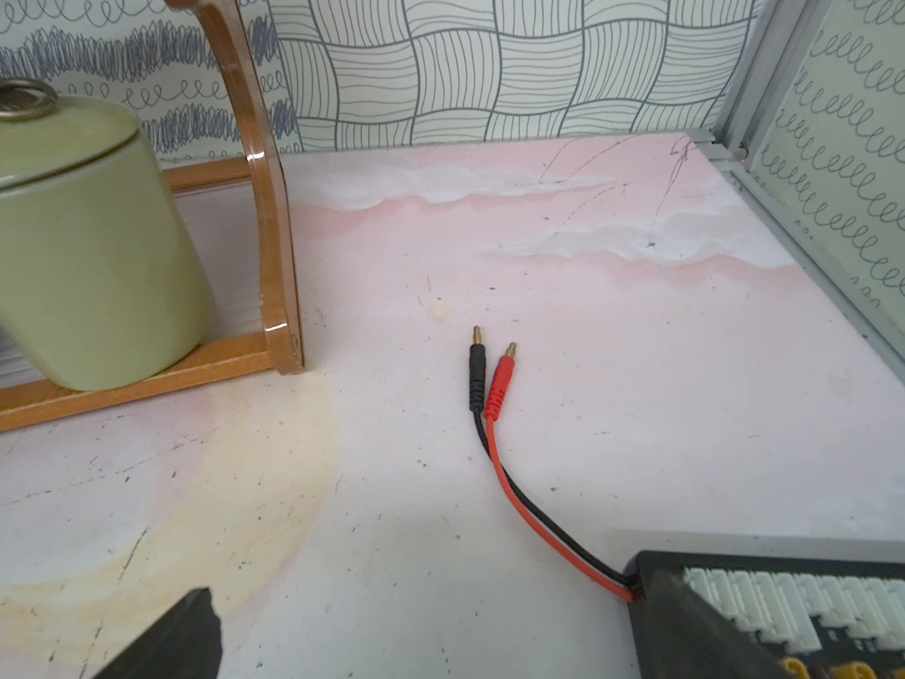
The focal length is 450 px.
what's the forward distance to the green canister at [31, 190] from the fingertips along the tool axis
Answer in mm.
Around 82 mm.
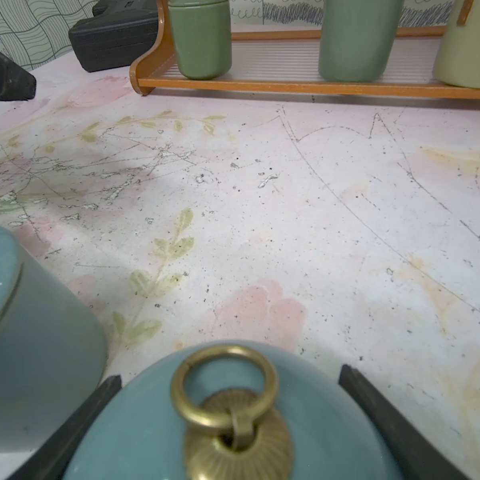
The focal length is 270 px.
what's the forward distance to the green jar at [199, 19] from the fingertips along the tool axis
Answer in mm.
Around 317 mm.
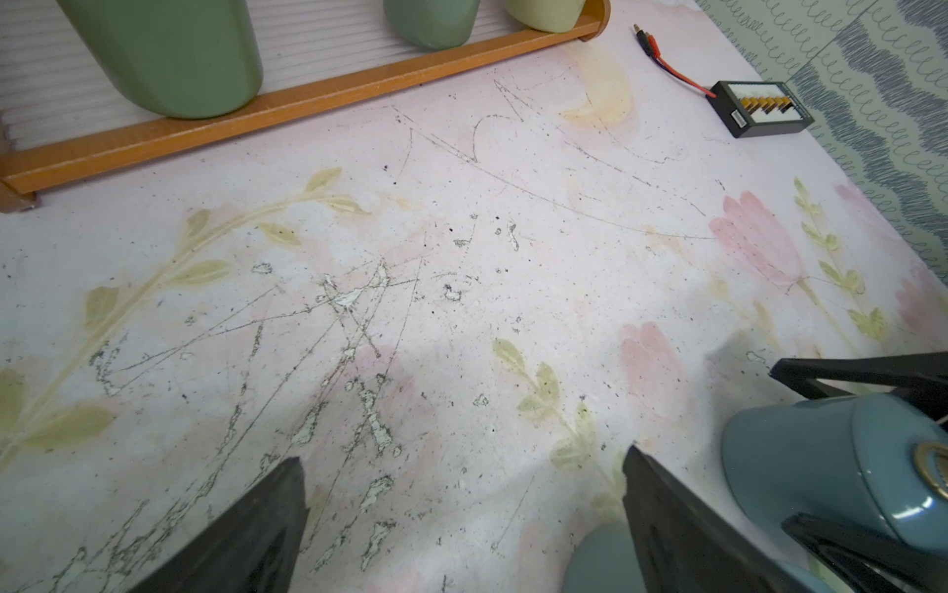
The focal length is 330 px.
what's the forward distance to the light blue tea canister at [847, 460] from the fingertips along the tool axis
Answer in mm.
Around 45 mm.
